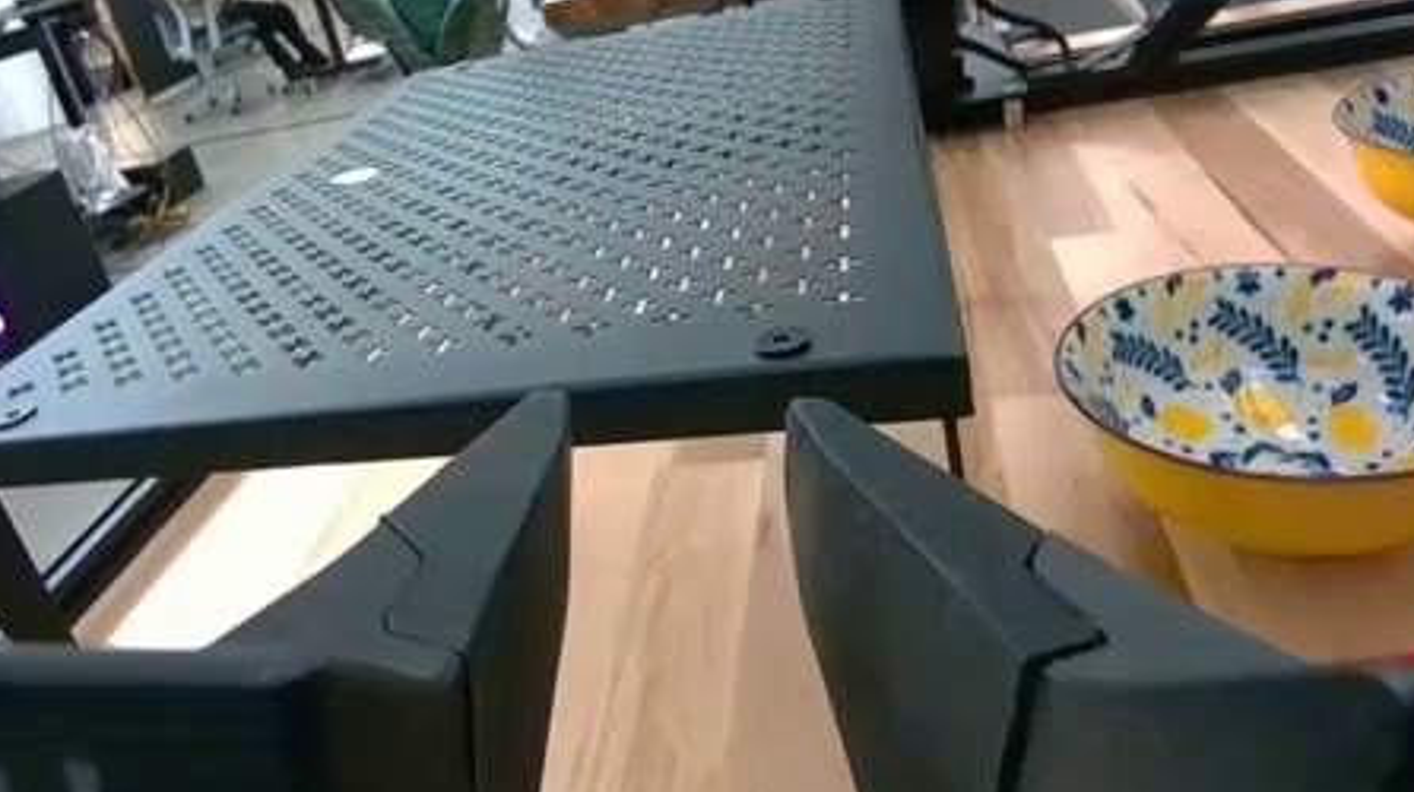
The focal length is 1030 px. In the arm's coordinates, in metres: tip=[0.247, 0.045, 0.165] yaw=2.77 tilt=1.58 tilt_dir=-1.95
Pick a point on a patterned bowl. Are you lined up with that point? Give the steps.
Patterned bowl: pixel (1310, 400)
Going straight down, the gripper lands at: (743, 644)
Offset right in the image ≈ 0.196 m
Offset up in the image ≈ 0.210 m
Image right, in the arm's axes = (cos(yaw), sin(yaw)) = (cos(2.77), sin(2.77)) = (-0.932, 0.363)
Image up, in the arm's axes = (-sin(yaw), cos(yaw)) = (-0.363, -0.932)
Move = offset right · image right + offset up · image up = 0.196 · (-0.932, 0.363) + 0.210 · (-0.363, -0.932) = (-0.259, -0.125) m
Goal = tip + move = (0.247, 0.045) + (-0.259, -0.125) = (-0.012, -0.080) m
Distance to move = √((-0.259)² + (-0.125)²) = 0.288 m
Lined up (within 0.02 m)? 0.288 ≥ 0.02, so no
